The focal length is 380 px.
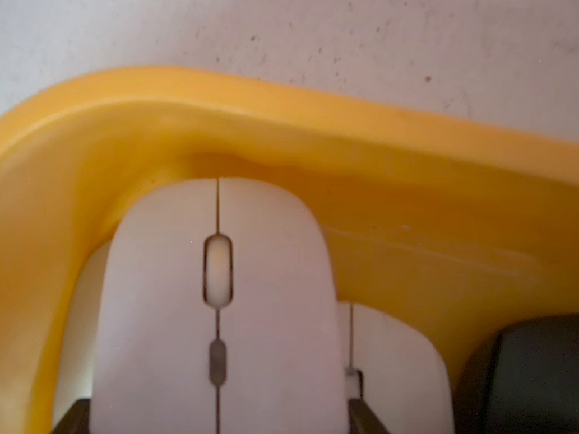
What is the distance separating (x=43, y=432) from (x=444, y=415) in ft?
0.384

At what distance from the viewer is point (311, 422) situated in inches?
3.19

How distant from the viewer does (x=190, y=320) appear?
0.266 ft

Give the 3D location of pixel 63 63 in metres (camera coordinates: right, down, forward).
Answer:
(-0.082, -0.052, 0.124)

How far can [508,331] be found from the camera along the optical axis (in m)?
0.116

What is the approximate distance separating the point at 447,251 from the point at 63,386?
0.408 ft

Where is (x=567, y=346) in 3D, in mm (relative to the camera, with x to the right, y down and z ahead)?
(71, 32, 113)

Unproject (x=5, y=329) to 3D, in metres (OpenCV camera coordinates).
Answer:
(-0.077, 0.028, 0.091)

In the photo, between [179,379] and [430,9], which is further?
[430,9]

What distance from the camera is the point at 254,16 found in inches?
4.94

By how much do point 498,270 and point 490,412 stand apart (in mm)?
39

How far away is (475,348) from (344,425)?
0.061 m

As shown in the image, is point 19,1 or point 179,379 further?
point 19,1

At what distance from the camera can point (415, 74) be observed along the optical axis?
128mm

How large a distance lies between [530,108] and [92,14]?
0.485 feet

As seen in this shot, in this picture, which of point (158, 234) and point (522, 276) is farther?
point (522, 276)

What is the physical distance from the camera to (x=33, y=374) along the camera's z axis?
10.3 centimetres

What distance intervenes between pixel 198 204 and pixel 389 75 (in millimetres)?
76

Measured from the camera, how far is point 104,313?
0.078m

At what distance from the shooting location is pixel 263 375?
0.081 m

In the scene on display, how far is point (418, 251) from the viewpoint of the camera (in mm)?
127
